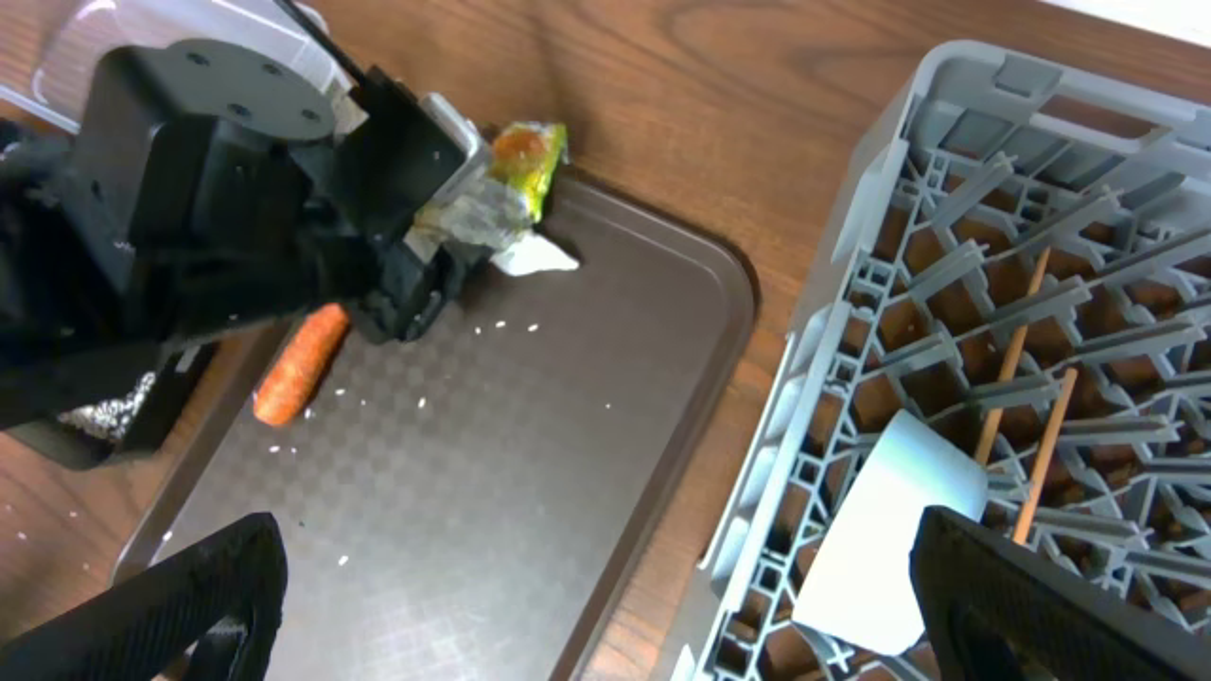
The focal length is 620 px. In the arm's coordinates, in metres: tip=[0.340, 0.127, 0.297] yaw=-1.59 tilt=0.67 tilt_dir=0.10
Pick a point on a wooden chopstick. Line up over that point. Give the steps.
Wooden chopstick: at (1070, 375)
Spot straight below the gripper: (644, 506)
Gap right in the picture ≈ 0.254 m
Gap up in the picture ≈ 0.078 m
Picture right, in the arm's axes = (cos(yaw), sin(yaw)) = (cos(-1.59), sin(-1.59)) = (-0.019, -1.000)
Picture up, in the arm's axes = (-sin(yaw), cos(yaw)) = (1.000, -0.019)
Move = gap right * picture right + gap up * picture up = 0.254 * (-0.019, -1.000) + 0.078 * (1.000, -0.019) = (0.073, -0.255) m
New position = tip + move = (0.340, 0.127) + (0.073, -0.255) = (0.413, -0.128) m
Distance to move = sqrt(0.073^2 + (-0.255)^2) = 0.265 m
Lined up before moving (within 0.02 m)? 0.265 >= 0.02, so no
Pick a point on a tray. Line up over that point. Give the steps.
Tray: at (464, 488)
Spot straight below the gripper: (644, 506)
Gap right in the picture ≈ -0.117 m
Gap up in the picture ≈ 0.010 m
Picture right, in the arm's axes = (cos(yaw), sin(yaw)) = (cos(-1.59), sin(-1.59)) = (-0.019, -1.000)
Picture up, in the arm's axes = (-sin(yaw), cos(yaw)) = (1.000, -0.019)
Move = gap right * picture right + gap up * picture up = -0.117 * (-0.019, -1.000) + 0.010 * (1.000, -0.019) = (0.012, 0.117) m
New position = tip + move = (0.340, 0.127) + (0.012, 0.117) = (0.352, 0.244) m
Distance to move = sqrt(0.012^2 + 0.117^2) = 0.118 m
Lined up before moving (within 0.02 m)? 0.118 >= 0.02, so no
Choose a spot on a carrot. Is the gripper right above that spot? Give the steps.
Carrot: at (288, 386)
Spot straight below the gripper: (644, 506)
Gap right in the picture ≈ -0.230 m
Gap up in the picture ≈ 0.073 m
Picture right, in the arm's axes = (cos(yaw), sin(yaw)) = (cos(-1.59), sin(-1.59)) = (-0.019, -1.000)
Picture up, in the arm's axes = (-sin(yaw), cos(yaw)) = (1.000, -0.019)
Move = gap right * picture right + gap up * picture up = -0.230 * (-0.019, -1.000) + 0.073 * (1.000, -0.019) = (0.077, 0.229) m
New position = tip + move = (0.340, 0.127) + (0.077, 0.229) = (0.417, 0.356) m
Distance to move = sqrt(0.077^2 + 0.229^2) = 0.242 m
Lined up (within 0.02 m)? 0.242 >= 0.02, so no
